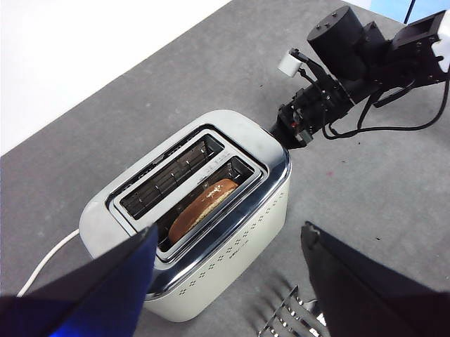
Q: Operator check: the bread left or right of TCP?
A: left
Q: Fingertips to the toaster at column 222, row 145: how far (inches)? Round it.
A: 11
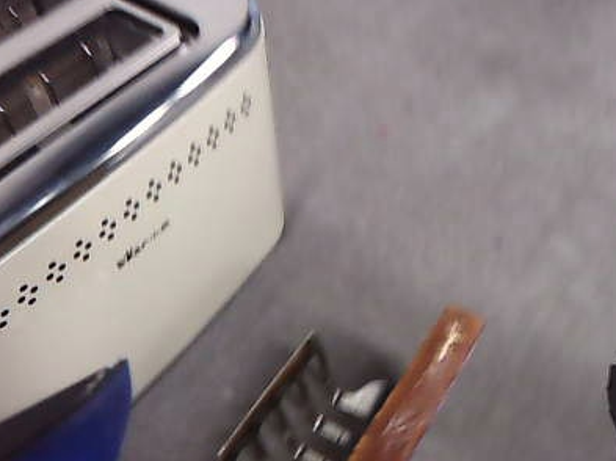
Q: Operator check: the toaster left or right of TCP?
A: left
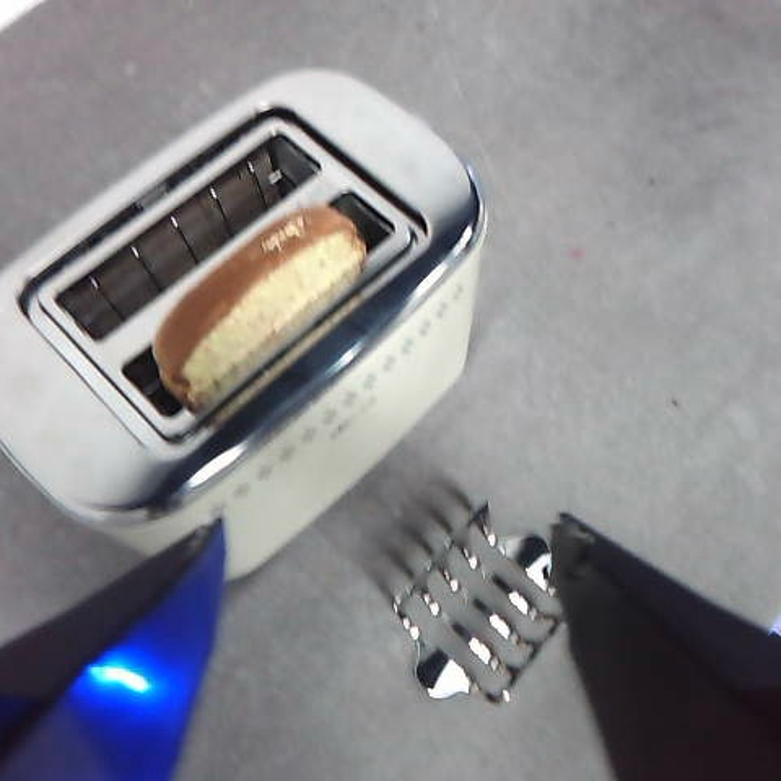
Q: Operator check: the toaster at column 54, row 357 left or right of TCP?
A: left
